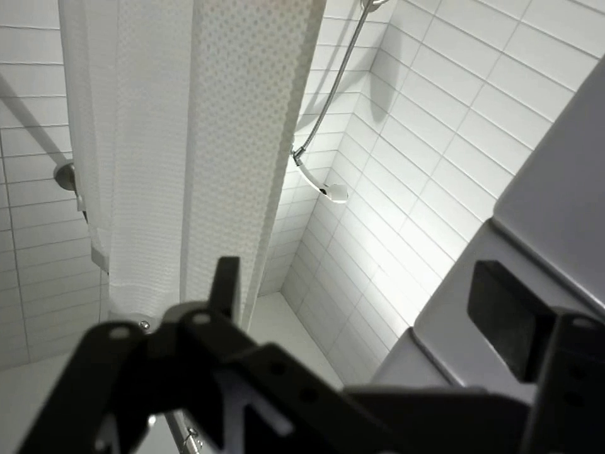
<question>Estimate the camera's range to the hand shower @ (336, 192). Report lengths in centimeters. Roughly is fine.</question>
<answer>163 cm.</answer>
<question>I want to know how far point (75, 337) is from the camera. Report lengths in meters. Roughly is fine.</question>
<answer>1.47 m.</answer>
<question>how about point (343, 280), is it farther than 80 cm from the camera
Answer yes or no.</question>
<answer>Yes.</answer>
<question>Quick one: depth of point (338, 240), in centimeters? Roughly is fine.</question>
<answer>171 cm.</answer>
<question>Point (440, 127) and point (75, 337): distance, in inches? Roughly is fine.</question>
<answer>51 in.</answer>
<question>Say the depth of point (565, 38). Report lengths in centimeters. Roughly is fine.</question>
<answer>100 cm.</answer>
